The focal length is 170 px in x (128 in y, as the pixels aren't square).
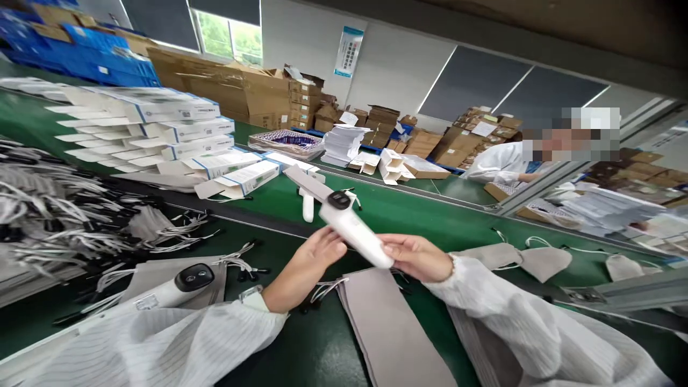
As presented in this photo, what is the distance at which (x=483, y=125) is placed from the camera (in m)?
2.524

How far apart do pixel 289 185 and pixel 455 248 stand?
1.656 feet

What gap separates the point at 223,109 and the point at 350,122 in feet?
7.069

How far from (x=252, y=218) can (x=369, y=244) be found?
0.248 metres

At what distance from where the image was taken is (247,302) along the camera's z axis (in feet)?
0.538

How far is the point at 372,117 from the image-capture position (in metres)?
2.856

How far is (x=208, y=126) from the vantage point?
0.425 m

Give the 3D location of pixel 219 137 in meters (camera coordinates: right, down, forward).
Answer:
(-0.361, -0.214, 0.464)

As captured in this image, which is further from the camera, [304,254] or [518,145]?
[518,145]

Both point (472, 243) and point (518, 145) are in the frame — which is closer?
point (472, 243)

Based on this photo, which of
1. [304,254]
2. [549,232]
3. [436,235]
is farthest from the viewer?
[549,232]

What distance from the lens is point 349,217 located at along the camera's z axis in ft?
0.708

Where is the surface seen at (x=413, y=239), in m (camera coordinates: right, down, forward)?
(0.090, 0.082, 0.230)

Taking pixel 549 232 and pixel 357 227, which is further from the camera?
pixel 549 232

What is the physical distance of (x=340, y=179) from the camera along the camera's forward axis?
0.567 meters

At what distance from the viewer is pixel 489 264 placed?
0.343 meters

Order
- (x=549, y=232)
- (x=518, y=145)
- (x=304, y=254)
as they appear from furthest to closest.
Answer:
1. (x=518, y=145)
2. (x=549, y=232)
3. (x=304, y=254)

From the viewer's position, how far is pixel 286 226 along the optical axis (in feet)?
1.087

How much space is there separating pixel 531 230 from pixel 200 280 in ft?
2.971

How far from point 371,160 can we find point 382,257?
543mm

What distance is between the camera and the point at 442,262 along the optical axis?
0.196 metres

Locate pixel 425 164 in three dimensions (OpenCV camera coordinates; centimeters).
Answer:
(37.0, -19.4, 81.0)

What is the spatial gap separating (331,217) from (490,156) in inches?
42.36
